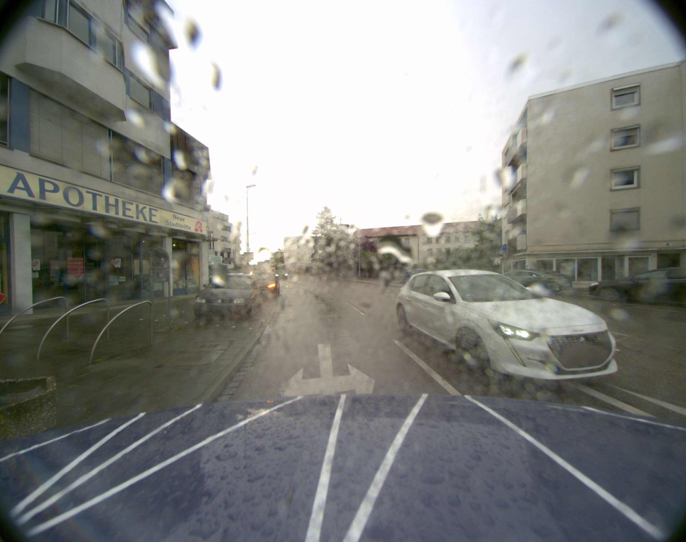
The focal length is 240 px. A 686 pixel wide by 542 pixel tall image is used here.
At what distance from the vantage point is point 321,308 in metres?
10.3

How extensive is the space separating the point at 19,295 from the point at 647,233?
31.1 m

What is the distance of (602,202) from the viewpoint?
16.7 metres

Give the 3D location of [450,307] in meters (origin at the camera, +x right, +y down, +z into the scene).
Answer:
(1.74, 0.56, 3.96)

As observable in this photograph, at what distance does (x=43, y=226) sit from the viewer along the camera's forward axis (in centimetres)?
846

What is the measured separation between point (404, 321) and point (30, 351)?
298 inches

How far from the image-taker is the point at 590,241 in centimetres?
1705

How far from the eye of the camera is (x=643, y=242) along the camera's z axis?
16021 millimetres

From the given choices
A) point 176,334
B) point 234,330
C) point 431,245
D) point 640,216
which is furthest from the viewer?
point 431,245

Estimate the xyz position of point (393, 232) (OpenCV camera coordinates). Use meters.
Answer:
(11.72, -9.84, 57.78)

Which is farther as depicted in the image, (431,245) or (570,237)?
(431,245)

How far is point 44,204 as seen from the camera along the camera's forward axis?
7.49 metres

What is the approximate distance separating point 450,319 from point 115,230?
12581mm

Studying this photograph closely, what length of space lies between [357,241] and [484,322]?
47.5 metres

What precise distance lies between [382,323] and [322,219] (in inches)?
2160

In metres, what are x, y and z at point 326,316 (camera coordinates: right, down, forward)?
(-0.65, 1.54, 8.75)

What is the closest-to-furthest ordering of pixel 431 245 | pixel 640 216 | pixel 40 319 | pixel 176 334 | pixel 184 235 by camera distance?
pixel 176 334 < pixel 40 319 < pixel 184 235 < pixel 640 216 < pixel 431 245

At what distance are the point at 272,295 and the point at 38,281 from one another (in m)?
8.46

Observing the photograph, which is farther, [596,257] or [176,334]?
[596,257]

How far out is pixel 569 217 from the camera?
687 inches

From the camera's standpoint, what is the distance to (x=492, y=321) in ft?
10.9

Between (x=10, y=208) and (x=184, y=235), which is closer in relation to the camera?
(x=10, y=208)

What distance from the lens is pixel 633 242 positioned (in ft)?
53.1
